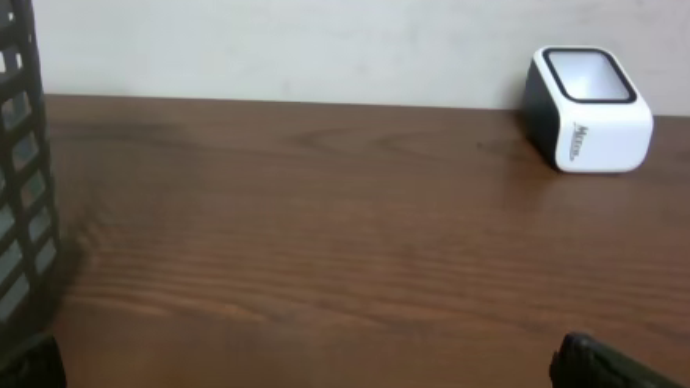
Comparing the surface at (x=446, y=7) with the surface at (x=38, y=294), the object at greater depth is the surface at (x=446, y=7).
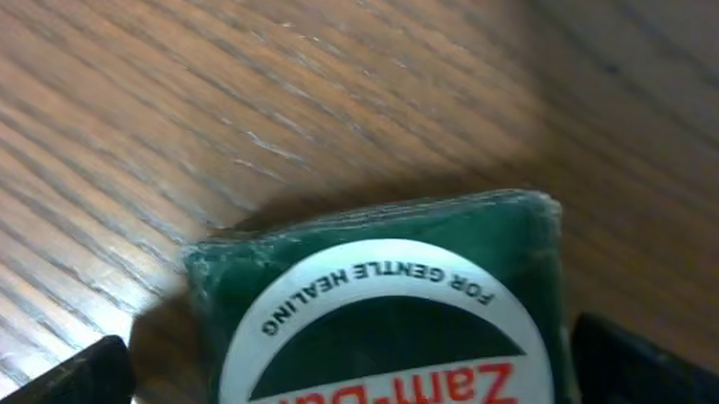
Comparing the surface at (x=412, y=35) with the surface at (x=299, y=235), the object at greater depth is the surface at (x=412, y=35).
